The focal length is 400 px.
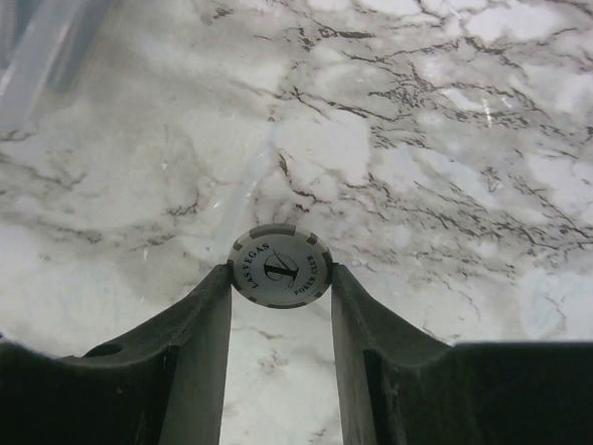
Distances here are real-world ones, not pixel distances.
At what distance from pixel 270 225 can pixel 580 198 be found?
139mm

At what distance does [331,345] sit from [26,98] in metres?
0.18

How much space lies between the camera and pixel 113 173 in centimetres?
17.7

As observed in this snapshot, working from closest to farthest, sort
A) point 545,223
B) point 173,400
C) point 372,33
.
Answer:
point 173,400
point 372,33
point 545,223

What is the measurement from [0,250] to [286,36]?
0.17 m

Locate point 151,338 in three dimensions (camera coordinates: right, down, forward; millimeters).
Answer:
(-30, 24, 82)

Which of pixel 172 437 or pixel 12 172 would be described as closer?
pixel 172 437

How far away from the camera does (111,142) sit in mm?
172

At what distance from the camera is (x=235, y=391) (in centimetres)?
22.0

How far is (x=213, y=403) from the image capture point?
102 millimetres

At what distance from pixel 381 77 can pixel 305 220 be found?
69mm

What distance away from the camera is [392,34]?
0.497 ft

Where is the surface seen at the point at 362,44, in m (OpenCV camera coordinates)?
(0.026, -0.069, 0.153)

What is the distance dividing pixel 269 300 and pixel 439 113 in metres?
0.10

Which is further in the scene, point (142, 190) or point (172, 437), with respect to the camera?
point (142, 190)

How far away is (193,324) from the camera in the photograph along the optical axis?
0.294ft

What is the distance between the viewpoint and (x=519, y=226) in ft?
0.58

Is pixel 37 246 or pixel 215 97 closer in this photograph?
pixel 215 97

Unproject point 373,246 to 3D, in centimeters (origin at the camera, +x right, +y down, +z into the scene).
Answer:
(3.6, 1.1, 18.4)

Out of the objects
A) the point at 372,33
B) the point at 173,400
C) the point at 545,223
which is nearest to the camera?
the point at 173,400

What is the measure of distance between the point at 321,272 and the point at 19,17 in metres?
0.15

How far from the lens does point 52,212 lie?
185 millimetres

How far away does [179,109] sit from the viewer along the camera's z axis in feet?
0.54
